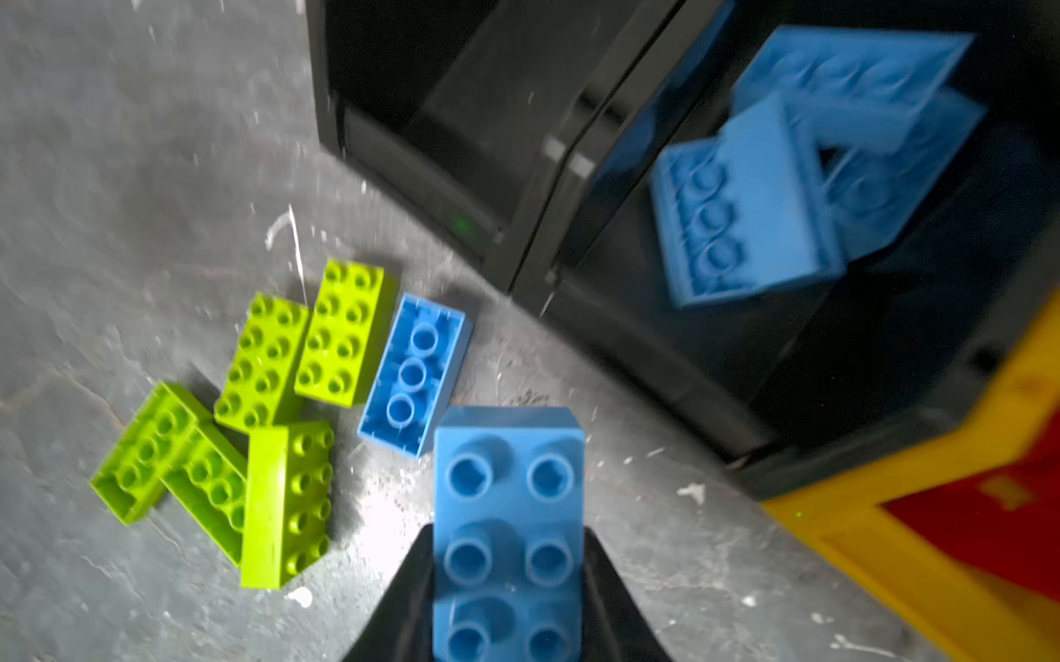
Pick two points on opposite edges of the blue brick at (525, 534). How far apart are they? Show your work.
True size ≈ 3.2 cm
Opposite edges: (434, 534), (583, 535)
Apparent size = sqrt((583 - 434)^2 + (535 - 534)^2) = 149 px
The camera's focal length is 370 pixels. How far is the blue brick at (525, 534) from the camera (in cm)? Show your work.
Distance from the camera = focal length * true size / apparent size = 370 * 3.2 / 149 = 7.9 cm
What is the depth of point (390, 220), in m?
0.206
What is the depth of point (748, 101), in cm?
16.2
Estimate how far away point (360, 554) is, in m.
0.187
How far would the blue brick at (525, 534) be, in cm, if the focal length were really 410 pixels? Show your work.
Distance from the camera = focal length * true size / apparent size = 410 * 3.2 / 149 = 8.8 cm
